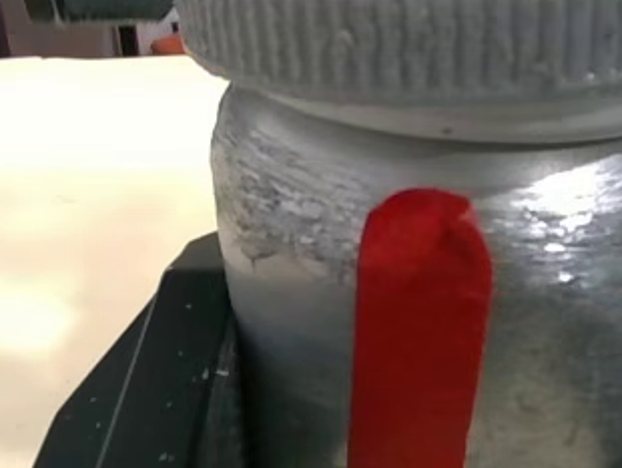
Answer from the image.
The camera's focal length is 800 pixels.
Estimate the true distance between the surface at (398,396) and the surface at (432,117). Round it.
0.02 m
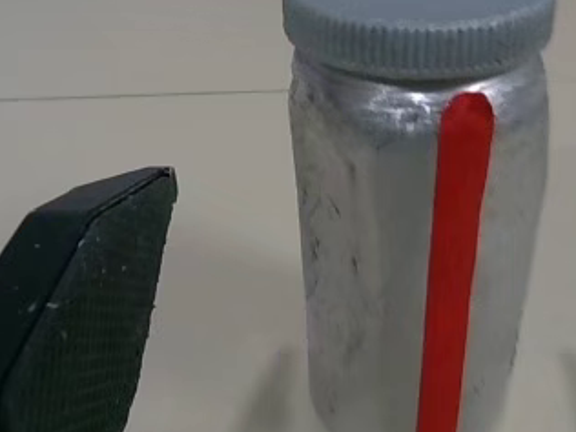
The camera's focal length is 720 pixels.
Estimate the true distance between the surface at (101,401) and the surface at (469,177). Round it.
0.07 m
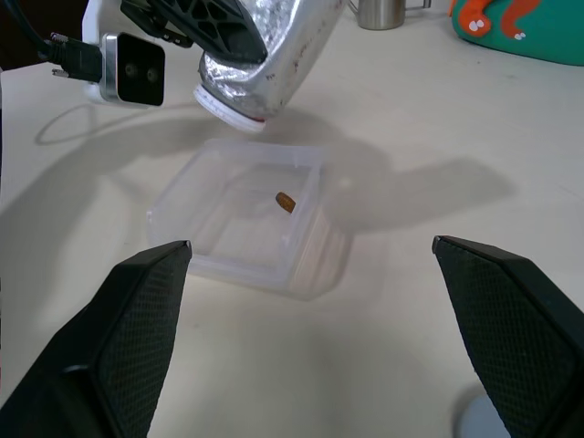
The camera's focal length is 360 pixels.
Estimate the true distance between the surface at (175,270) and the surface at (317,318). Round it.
0.15 m
